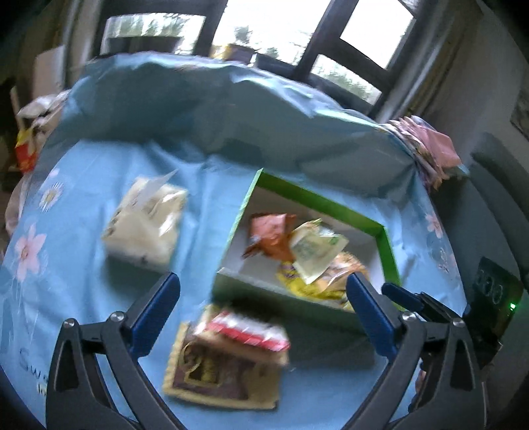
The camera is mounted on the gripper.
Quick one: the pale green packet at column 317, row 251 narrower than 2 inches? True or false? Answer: false
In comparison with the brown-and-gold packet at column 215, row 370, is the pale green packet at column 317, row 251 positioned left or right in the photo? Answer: right
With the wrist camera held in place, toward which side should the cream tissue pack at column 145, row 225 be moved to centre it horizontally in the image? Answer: right
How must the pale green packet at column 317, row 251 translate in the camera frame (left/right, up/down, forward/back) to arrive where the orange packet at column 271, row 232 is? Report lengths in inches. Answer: left: 2.6, up: 1.1, back: 0.1
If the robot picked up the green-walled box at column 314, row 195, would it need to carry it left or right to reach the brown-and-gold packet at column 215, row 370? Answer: left
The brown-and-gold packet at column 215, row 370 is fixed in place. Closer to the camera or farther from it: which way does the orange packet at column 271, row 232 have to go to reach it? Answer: closer
